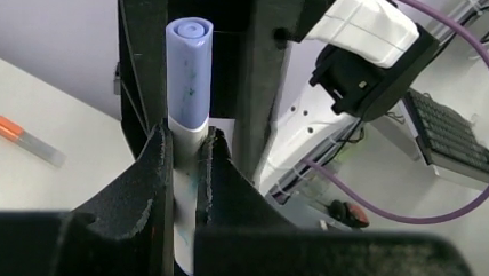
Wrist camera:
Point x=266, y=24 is 43.8 centimetres above the table.
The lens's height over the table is 48.0 centimetres.
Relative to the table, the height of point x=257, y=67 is 42.4 centimetres.
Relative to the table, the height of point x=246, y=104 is 41.1 centimetres.
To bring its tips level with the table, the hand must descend 40.4 centimetres.
